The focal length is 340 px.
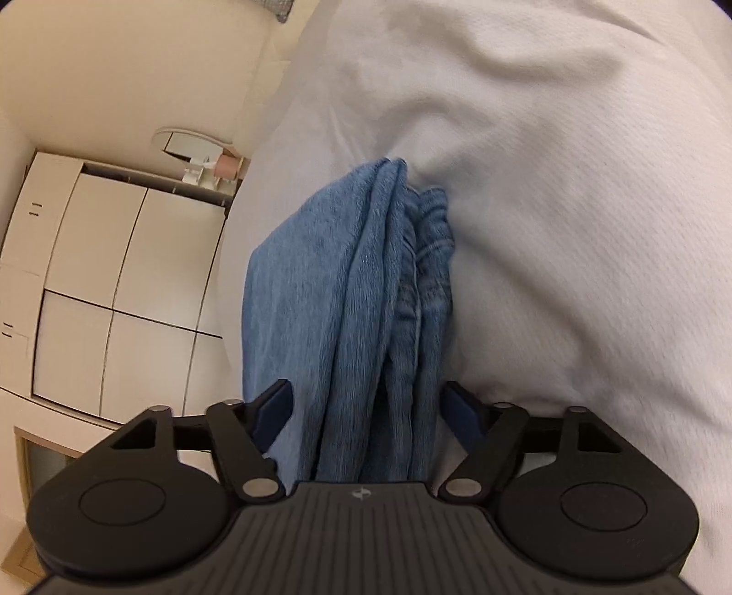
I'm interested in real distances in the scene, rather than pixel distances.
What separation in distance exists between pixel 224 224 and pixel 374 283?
239.2 centimetres

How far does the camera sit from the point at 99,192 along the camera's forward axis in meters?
1.799

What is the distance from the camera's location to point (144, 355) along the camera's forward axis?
1990mm

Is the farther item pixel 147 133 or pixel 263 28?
pixel 147 133

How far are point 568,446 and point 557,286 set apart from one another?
0.172 feet

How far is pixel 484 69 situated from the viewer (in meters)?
0.124

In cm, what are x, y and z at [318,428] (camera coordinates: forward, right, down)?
(11.8, -1.7, 4.2)

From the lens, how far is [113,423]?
73.10 inches

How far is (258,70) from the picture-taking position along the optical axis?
851 mm

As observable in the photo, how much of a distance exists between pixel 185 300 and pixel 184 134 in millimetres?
1111

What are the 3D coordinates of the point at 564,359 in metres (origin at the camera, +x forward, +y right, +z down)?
(0.096, 0.064, 0.015)

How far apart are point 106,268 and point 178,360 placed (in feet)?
2.774

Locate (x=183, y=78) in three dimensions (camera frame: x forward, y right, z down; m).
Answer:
(1.047, -0.782, -0.995)

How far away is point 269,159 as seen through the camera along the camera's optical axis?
1.916 feet

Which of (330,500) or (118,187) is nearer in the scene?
(330,500)

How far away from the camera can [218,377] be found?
2201 millimetres

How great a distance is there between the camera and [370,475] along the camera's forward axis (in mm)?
120

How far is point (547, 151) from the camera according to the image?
0.324 feet

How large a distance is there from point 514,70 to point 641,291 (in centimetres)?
10.4

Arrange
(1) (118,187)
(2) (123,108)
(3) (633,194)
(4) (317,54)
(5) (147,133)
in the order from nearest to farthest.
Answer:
(3) (633,194) < (4) (317,54) < (2) (123,108) < (5) (147,133) < (1) (118,187)

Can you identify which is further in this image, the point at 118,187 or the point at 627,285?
the point at 118,187

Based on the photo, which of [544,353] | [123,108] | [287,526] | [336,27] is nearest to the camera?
[287,526]

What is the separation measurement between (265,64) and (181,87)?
0.648 meters
